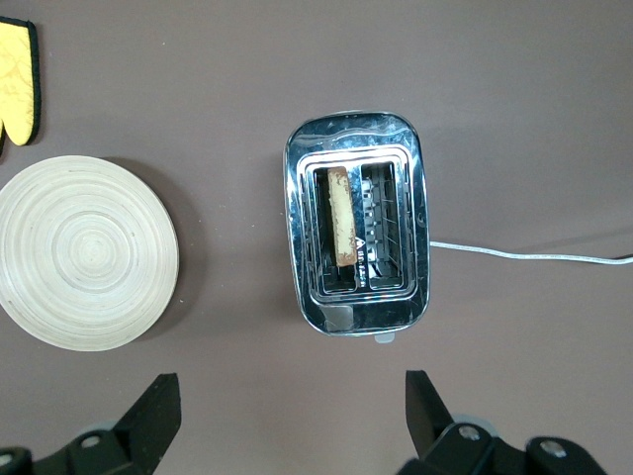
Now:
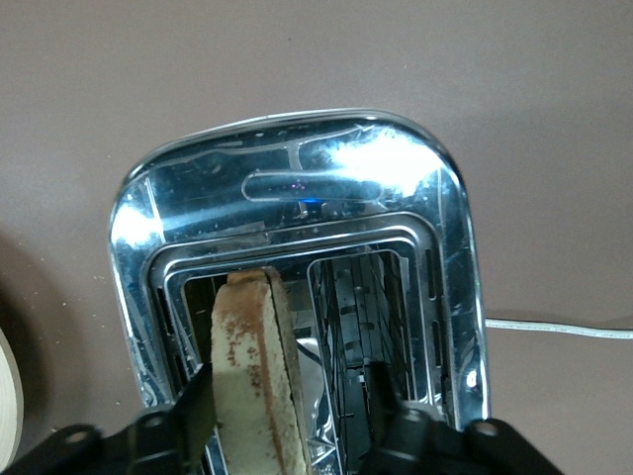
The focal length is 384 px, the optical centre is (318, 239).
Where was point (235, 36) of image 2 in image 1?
[314, 77]
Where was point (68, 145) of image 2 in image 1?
[215, 129]
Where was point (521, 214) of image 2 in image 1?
[463, 183]
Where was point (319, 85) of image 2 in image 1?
[356, 106]
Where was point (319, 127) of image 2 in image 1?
[368, 115]
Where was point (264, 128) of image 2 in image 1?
[348, 114]
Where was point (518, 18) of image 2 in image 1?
[462, 79]
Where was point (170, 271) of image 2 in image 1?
[308, 166]
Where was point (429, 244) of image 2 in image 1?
[406, 160]
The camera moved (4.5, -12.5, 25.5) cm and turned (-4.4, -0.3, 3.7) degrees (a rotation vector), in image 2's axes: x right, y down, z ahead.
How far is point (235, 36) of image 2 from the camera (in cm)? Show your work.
Same point in image 1: (314, 77)
Lens distortion: small
Without the rotation = (314, 77) rotated by (4.4, 0.3, -3.7) degrees = (304, 42)
Parallax in x = 304 - 235 = 69 px
Pixels from centre = 304 - 318 = -14 px
Depth = (focal length · move right - pixels from centre · move ahead) / parallax = (384 · 4.5 - (-14) · 25.5) / 69 = (1728 - (-357)) / 69 = 2085 / 69 = 30.2 cm
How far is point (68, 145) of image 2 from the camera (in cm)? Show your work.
Same point in image 1: (215, 129)
Lens distortion: small
Without the rotation = (215, 129) rotated by (4.4, 0.3, -3.7) degrees = (207, 104)
Parallax in x = 207 - 68 = 139 px
Pixels from centre = 207 - 318 = -111 px
Depth = (focal length · move right - pixels from centre · move ahead) / parallax = (384 · 4.5 - (-111) · 25.5) / 139 = (1728 - (-2830.5)) / 139 = 4558.5 / 139 = 32.8 cm
